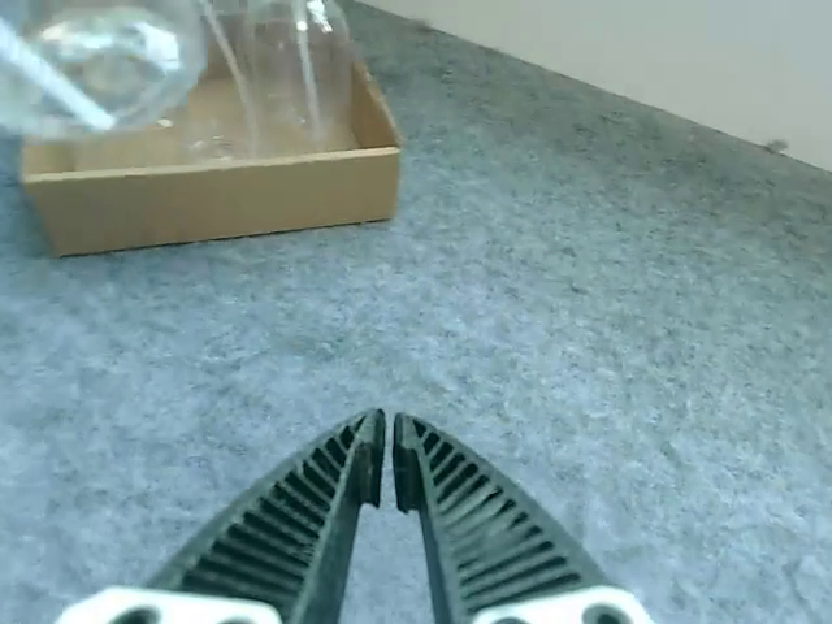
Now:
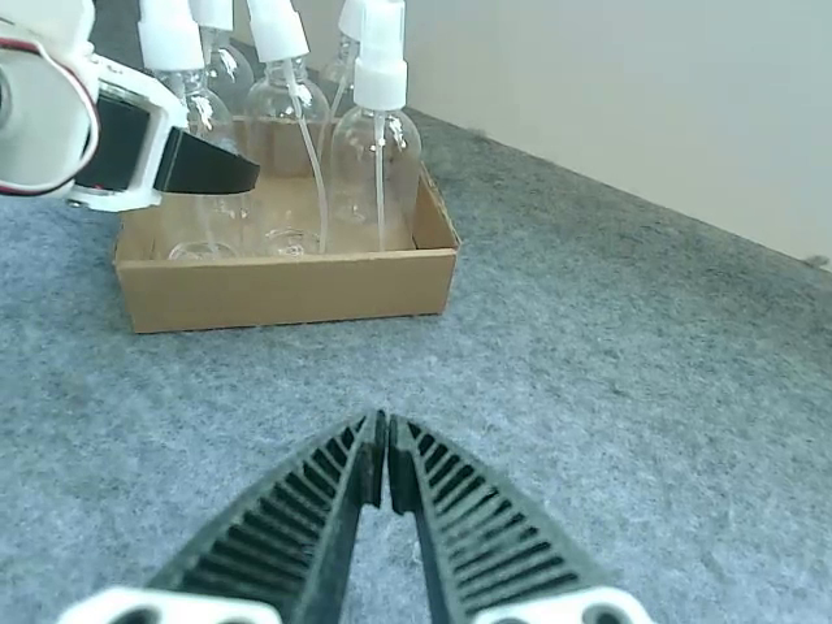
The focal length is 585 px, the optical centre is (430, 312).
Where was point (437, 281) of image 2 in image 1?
[384, 184]
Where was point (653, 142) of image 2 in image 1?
[611, 24]
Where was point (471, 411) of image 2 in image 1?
[427, 318]
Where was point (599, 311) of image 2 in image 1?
[557, 208]
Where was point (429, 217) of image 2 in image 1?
[368, 113]
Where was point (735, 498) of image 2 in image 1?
[693, 388]
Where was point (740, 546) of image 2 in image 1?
[698, 434]
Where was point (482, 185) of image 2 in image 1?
[433, 79]
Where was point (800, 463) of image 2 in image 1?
[756, 350]
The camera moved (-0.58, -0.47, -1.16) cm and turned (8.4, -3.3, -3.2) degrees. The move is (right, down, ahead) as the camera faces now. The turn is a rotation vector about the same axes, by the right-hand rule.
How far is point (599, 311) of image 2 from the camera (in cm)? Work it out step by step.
Match in image 1: (557, 208)
Lens distortion: small
Without the rotation = (557, 208) rotated by (-8.4, 3.3, 3.2) degrees = (594, 302)
Disparity in y = 302 - 311 = -9 px, too small to triangulate
Depth by eye ≈ 33.6 cm
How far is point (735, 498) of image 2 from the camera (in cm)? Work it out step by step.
Match in image 1: (693, 388)
Lens distortion: small
Without the rotation = (693, 388) rotated by (-8.4, 3.3, 3.2) degrees = (737, 498)
Disparity in x = 737 - 735 = 2 px, too small to triangulate
Depth by eye ≈ 24.9 cm
